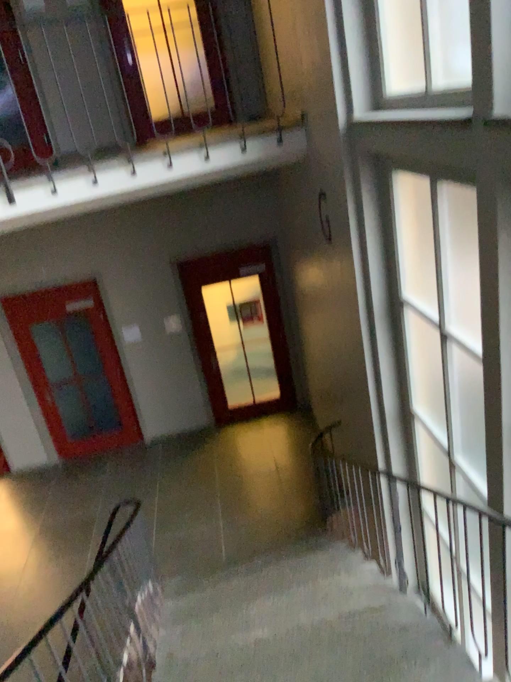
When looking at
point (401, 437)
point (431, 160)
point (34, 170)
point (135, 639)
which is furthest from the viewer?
point (401, 437)

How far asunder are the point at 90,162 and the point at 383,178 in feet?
6.64

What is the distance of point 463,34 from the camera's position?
2.35 meters

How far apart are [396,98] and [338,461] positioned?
113 inches

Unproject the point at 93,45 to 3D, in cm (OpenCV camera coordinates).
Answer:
(-107, -192, 377)

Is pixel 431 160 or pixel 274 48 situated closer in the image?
pixel 431 160

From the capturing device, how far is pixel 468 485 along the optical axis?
314cm

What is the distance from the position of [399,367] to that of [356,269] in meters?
0.75

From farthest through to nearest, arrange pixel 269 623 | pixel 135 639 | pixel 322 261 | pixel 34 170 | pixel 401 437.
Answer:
pixel 322 261 > pixel 401 437 > pixel 34 170 > pixel 269 623 > pixel 135 639

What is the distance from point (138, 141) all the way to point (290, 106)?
47.1 inches

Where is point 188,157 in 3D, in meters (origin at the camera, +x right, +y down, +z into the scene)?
(-0.49, -1.33, 4.28)

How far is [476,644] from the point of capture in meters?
2.57

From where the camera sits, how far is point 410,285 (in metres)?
3.69

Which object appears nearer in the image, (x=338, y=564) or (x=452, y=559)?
(x=452, y=559)

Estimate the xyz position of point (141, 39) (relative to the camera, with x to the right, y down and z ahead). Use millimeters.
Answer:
(-775, -2008, 3881)

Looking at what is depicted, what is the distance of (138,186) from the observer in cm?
416

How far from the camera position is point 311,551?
4.55m

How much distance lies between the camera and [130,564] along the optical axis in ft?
12.7

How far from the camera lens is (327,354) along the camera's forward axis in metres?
4.99

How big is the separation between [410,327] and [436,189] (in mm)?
1320

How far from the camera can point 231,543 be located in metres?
4.99

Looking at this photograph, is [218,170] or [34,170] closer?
[34,170]

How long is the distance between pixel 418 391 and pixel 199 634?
7.09ft
